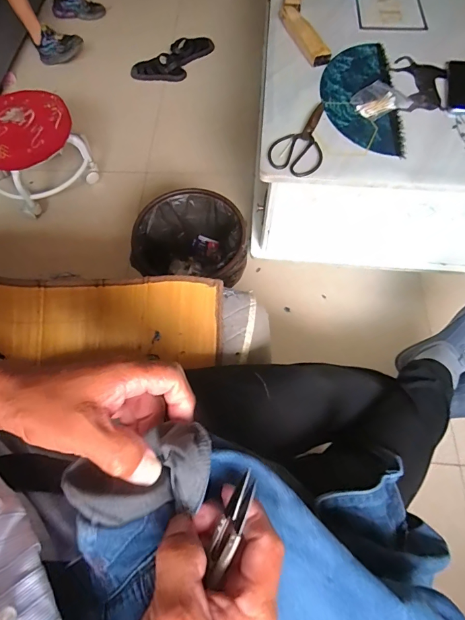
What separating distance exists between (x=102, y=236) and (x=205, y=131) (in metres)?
0.621

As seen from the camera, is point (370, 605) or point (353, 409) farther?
point (353, 409)

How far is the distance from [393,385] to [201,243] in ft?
1.794

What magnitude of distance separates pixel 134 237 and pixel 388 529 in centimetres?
64.1

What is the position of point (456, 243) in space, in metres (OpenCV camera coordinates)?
(0.519, -0.159, 0.882)

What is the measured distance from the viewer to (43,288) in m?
0.516

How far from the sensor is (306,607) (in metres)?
0.330

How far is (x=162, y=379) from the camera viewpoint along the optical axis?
11.55 inches

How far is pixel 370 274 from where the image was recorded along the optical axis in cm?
102.0

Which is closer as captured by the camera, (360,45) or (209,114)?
(360,45)

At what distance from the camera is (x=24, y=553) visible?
0.264 metres

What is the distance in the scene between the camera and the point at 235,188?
1.123 meters

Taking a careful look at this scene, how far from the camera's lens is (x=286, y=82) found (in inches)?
30.38

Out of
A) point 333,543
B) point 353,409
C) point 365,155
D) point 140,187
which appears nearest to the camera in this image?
point 333,543

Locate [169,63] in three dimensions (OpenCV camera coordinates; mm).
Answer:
(-246, -964, 1328)

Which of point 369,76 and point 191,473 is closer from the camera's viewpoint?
point 191,473

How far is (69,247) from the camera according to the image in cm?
113.1

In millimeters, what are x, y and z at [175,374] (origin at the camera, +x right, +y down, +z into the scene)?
(-47, 50, 303)

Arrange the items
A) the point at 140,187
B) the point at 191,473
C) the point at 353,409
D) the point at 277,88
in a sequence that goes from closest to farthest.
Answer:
the point at 191,473, the point at 353,409, the point at 277,88, the point at 140,187

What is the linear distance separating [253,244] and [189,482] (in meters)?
0.767

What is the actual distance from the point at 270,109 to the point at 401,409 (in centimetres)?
62.3

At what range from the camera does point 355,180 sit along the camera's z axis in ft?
2.215

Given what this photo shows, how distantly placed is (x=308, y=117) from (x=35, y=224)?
2.812ft
